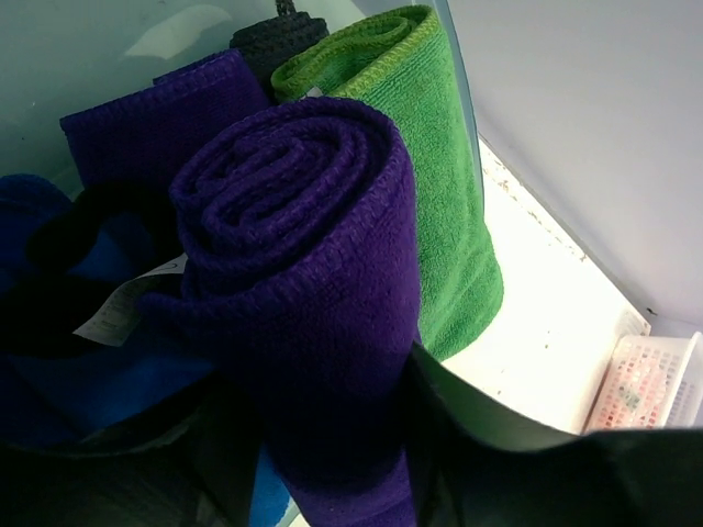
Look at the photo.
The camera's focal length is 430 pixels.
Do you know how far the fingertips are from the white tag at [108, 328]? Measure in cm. about 7 cm
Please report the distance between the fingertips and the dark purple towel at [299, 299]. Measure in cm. about 8 cm
